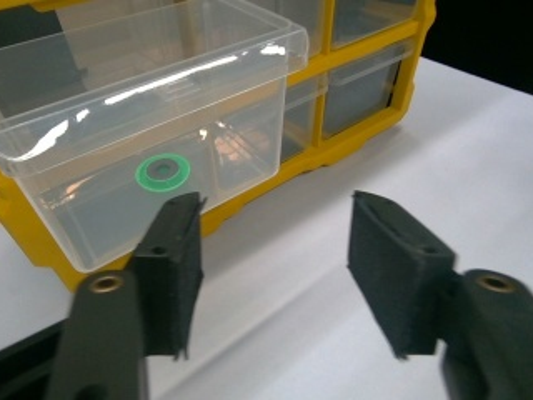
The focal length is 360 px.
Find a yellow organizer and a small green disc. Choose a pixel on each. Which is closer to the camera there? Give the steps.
Yellow organizer: at (367, 32), depth ≈ 31.5 cm
Small green disc: at (164, 170), depth ≈ 15.4 cm
Comparison: 15.4 < 31.5
Closer to the camera: small green disc
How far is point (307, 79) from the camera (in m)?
0.294
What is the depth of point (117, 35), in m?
0.194
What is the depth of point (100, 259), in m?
0.161
